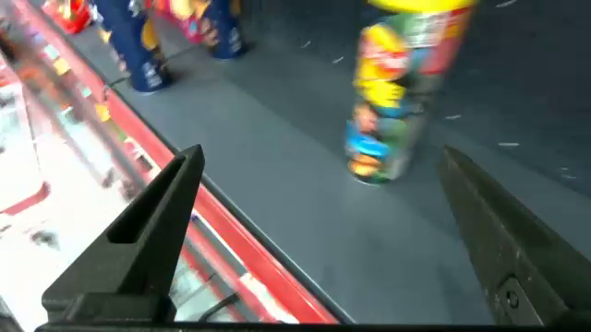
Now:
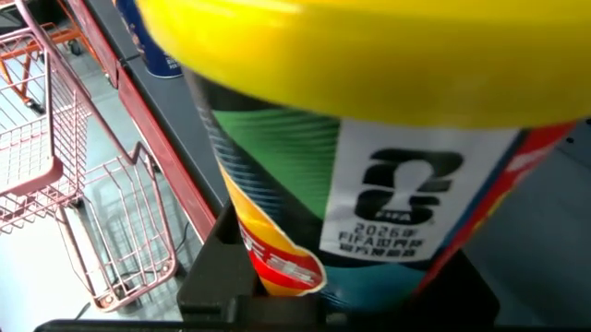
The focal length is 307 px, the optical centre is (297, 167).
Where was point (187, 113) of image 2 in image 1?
[168, 118]
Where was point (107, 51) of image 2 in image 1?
[92, 79]
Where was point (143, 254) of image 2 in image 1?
hidden
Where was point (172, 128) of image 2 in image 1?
[158, 129]
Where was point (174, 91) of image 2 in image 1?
[156, 103]
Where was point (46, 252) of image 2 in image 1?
[18, 292]
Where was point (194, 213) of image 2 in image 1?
hidden
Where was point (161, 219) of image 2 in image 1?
hidden
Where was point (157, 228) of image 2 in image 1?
hidden
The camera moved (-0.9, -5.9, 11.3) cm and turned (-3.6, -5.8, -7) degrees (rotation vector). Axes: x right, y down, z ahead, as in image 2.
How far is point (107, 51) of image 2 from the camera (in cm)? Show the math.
Same point in image 1: (92, 79)
Lens distortion: small
With the camera's turn undone = (92, 79) rotated by (3.6, 5.8, 7) degrees = (143, 42)
Shift in x = 143 - 107 = 36 px
Pixels from centre = 143 - 297 = -154 px
Depth = (focal length · move right - pixels from centre · move ahead) / shift = (307 · (-0.9) - (-154) · 11.3) / 36 = (-276.3 - (-1740.2)) / 36 = 1463.9 / 36 = 40.7 cm
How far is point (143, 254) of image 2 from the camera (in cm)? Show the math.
Same point in image 1: hidden, so can't triangulate
Estimated depth ≈ 119.3 cm
